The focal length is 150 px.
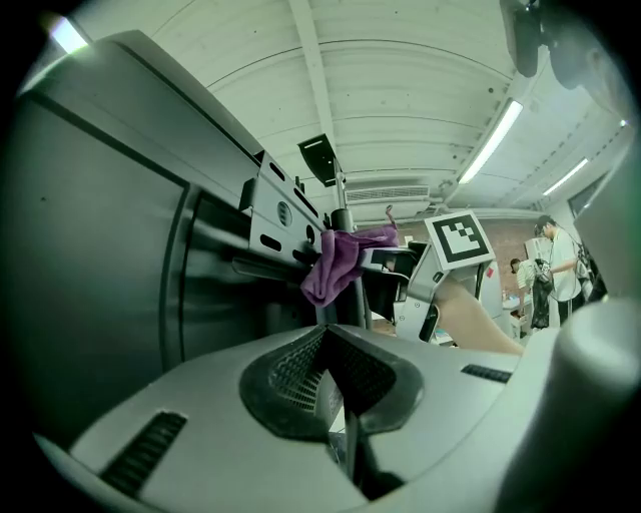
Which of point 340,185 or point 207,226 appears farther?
point 340,185

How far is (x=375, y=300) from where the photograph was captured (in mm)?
219

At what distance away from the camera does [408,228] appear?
103.59 inches

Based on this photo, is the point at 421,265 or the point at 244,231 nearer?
the point at 421,265

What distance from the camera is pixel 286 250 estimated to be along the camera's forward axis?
0.522 feet

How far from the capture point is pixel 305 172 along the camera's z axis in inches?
75.74

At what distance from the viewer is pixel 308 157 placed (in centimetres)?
53.6

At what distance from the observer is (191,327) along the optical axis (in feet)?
0.365

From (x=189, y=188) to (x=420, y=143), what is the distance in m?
2.209

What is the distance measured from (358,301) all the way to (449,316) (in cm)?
15.4

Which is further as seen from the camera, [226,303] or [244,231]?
[244,231]

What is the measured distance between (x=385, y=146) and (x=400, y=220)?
4.779ft

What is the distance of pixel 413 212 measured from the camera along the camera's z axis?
240.0 cm

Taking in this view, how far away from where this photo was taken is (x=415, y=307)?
0.147 meters

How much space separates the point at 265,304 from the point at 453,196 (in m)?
3.167

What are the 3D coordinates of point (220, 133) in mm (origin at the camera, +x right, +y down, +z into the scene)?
(-170, -197, 183)

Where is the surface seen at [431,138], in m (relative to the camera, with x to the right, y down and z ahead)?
(1.269, -1.351, 1.307)
